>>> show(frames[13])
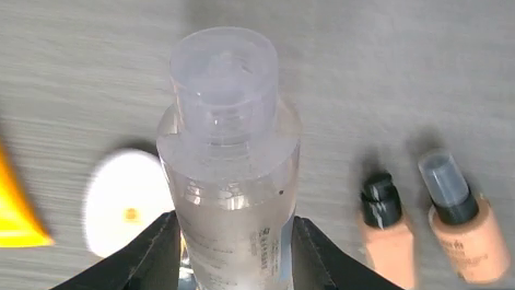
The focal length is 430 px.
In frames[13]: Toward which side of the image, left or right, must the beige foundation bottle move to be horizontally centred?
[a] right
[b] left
b
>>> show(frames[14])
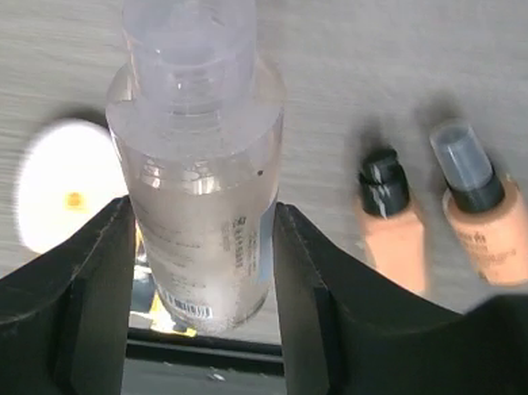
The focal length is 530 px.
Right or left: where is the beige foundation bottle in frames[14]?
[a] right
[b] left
a
